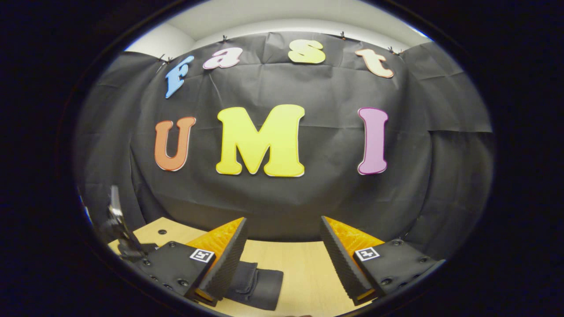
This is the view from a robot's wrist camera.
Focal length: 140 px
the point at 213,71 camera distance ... 0.574 metres
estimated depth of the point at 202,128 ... 0.587 metres
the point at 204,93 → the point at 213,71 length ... 0.172 metres
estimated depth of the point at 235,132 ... 0.568 metres
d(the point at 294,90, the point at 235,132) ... 0.336 metres
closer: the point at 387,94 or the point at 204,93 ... the point at 387,94
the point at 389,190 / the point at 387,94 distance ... 0.549 metres
